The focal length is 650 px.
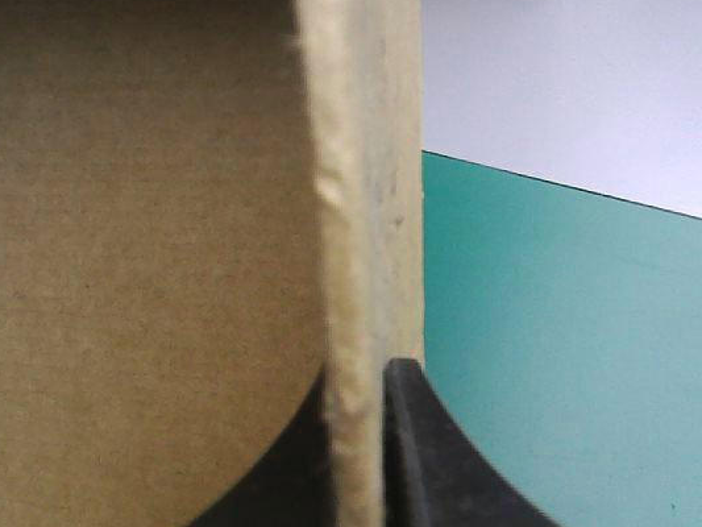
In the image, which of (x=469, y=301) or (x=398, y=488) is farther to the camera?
(x=469, y=301)

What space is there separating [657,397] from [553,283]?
10.8 centimetres

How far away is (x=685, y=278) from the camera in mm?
478

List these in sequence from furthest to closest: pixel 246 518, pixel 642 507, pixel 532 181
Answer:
pixel 532 181
pixel 642 507
pixel 246 518

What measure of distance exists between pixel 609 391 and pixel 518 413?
6.3cm

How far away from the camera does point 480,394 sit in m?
0.470

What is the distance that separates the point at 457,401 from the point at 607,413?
100 mm

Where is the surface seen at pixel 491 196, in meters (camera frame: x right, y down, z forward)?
(0.122, -0.058, 0.559)

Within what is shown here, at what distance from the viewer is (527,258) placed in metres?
0.519

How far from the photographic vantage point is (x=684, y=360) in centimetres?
44.8

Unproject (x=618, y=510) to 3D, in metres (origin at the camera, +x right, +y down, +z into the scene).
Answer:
(0.165, 0.152, 0.409)

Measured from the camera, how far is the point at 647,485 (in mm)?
413

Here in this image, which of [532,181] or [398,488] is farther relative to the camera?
[532,181]

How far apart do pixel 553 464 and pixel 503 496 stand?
15.28 inches

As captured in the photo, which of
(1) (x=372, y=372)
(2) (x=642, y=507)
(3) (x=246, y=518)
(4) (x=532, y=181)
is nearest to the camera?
(3) (x=246, y=518)

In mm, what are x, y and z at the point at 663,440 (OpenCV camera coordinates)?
(201, 114, 424)

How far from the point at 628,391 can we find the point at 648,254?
0.113m

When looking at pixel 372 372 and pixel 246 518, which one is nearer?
pixel 246 518

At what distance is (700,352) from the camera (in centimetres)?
44.8

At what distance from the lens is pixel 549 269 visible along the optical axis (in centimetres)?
50.9

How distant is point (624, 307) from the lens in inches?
18.81

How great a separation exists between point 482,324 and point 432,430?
416 mm

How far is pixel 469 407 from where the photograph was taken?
0.467 metres
